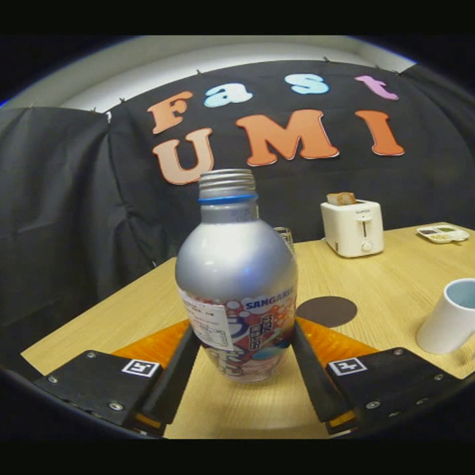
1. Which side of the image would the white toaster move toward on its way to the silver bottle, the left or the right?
Left
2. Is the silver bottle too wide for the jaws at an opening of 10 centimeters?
No
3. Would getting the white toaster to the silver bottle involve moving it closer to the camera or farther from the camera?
Closer
